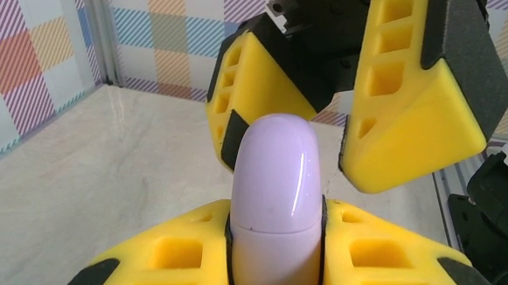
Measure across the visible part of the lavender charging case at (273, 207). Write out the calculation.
Real span ≈ 1.9 cm
Opposite edges: (231, 207), (322, 207)
Apparent span = 322 - 231 = 91 px
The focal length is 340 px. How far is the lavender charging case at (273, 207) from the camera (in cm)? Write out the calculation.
Distance from the camera = focal length * real span / apparent span = 340 * 1.9 / 91 = 7.1 cm
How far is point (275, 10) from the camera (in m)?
0.185
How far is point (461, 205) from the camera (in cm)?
51.9
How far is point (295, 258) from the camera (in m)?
0.066
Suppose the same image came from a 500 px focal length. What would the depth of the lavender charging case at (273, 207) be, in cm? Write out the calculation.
Distance from the camera = focal length * real span / apparent span = 500 * 1.9 / 91 = 10.4 cm
